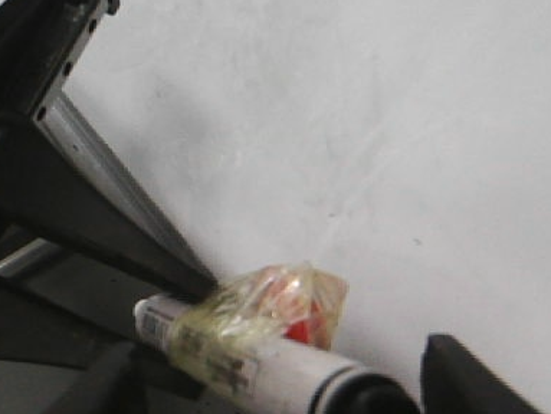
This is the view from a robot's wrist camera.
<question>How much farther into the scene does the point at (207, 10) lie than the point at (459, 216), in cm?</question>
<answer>8.4 cm</answer>
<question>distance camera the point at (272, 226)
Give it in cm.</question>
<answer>26.8 cm</answer>
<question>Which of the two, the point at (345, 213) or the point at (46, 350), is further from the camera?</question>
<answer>the point at (345, 213)</answer>
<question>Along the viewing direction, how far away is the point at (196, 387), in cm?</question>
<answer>17.9 cm</answer>
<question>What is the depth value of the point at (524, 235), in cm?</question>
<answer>20.6 cm</answer>
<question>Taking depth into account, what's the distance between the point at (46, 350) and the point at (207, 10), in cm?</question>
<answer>17.7 cm</answer>
